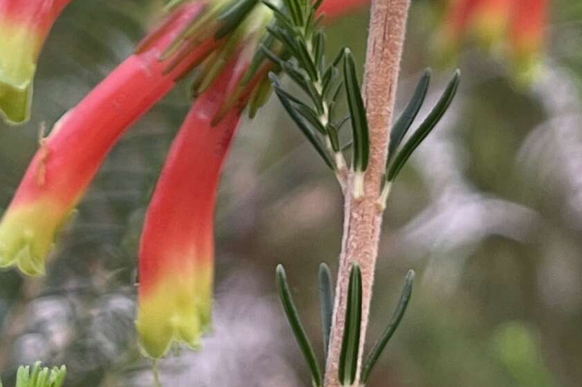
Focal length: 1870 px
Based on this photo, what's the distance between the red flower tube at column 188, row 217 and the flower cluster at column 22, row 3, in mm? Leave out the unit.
25
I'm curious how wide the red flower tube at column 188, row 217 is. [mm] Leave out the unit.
5
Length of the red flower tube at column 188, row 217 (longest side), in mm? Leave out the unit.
26
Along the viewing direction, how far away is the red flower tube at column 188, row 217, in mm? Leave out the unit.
154
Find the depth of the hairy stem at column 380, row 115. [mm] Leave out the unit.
140
